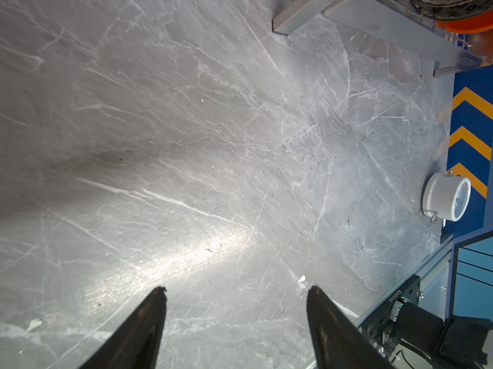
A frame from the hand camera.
### The gripper needs to line up with the orange bowl at (475, 25); what side-to-side move does that take (centimeters)?
right by 30.4 centimeters

### Do the fingers need to come up or go down in the wrist cam's view to aim at the orange bowl at (475, 25)?
up

### Quick one: depth of the orange bowl at (475, 25) (centimeters)?
roughly 26.4 centimeters

